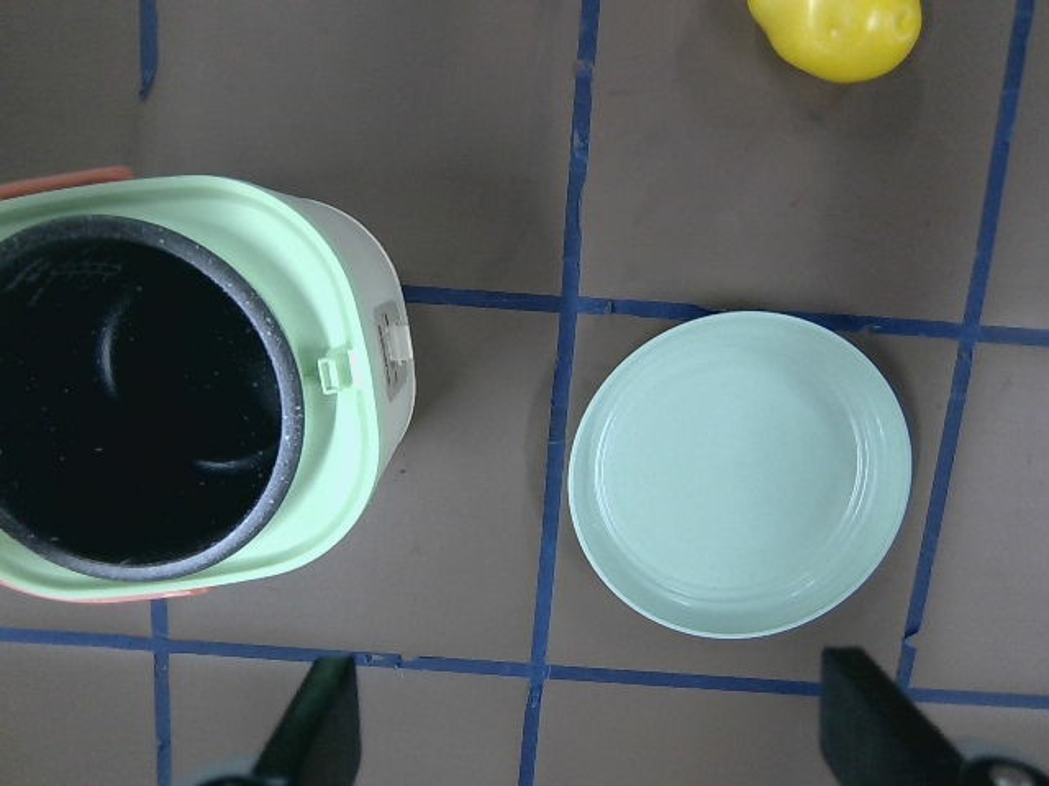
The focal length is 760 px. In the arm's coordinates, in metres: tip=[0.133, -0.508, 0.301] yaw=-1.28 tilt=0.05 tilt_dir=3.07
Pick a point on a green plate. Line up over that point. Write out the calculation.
Green plate: pixel (741, 465)
Going straight down, the gripper lands at: (558, 418)
Error right in the picture: about 0.111 m
Error up in the picture: about -0.030 m
Picture right, in the arm's axes = (cos(yaw), sin(yaw)) = (cos(-1.28), sin(-1.28)) = (0.287, -0.958)
Picture up, in the arm's axes = (-sin(yaw), cos(yaw)) = (0.958, 0.287)
Move = error right * picture right + error up * picture up = 0.111 * (0.287, -0.958) + (-0.030) * (0.958, 0.287) = (0.003, -0.115) m
Goal = tip + move = (0.133, -0.508) + (0.003, -0.115) = (0.136, -0.623) m
Length of the move = sqrt(0.003^2 + (-0.115)^2) = 0.115 m
Lined up already (within 0.02 m)? 0.115 >= 0.02, so no
